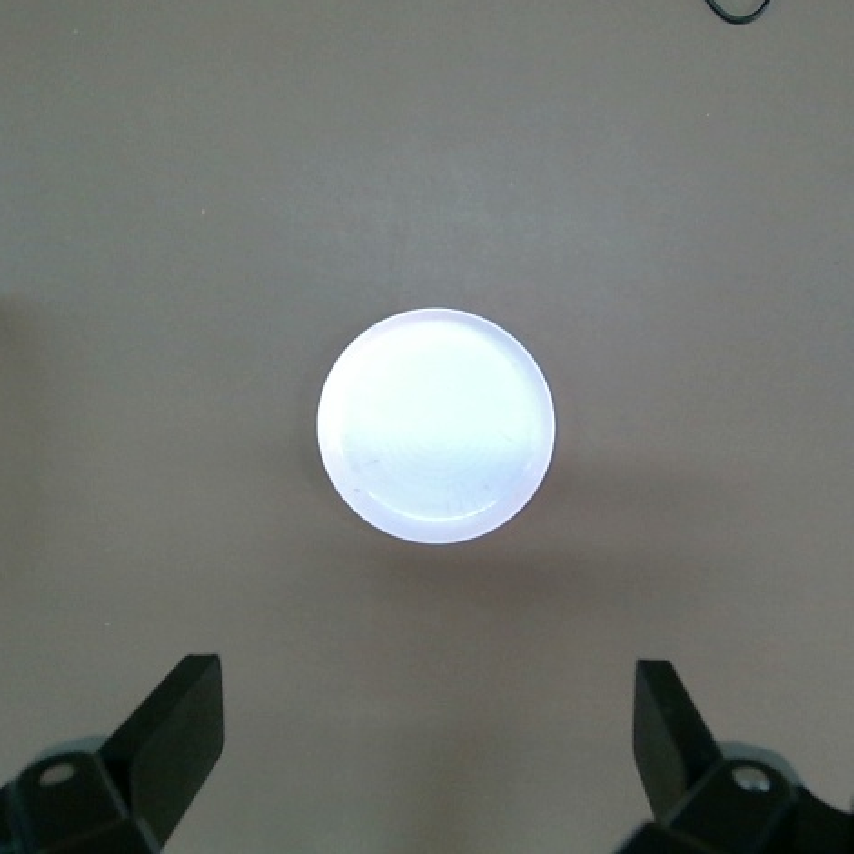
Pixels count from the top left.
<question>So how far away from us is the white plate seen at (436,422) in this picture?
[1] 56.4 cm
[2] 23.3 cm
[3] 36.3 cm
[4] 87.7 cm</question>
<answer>1</answer>
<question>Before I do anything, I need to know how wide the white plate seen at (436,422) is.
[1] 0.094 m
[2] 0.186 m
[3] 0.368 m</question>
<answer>2</answer>
